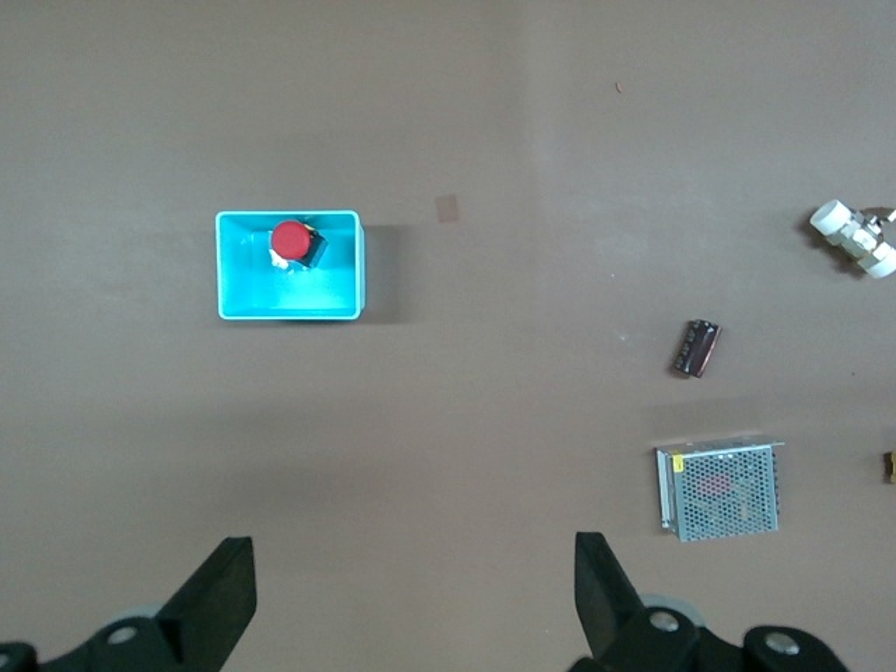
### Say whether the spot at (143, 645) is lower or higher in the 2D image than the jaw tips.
lower

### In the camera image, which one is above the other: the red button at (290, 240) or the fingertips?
the red button at (290, 240)

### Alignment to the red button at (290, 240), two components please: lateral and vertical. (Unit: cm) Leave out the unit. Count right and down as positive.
[-14.9, -12.9]

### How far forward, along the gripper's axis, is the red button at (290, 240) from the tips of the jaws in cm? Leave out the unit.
38.0

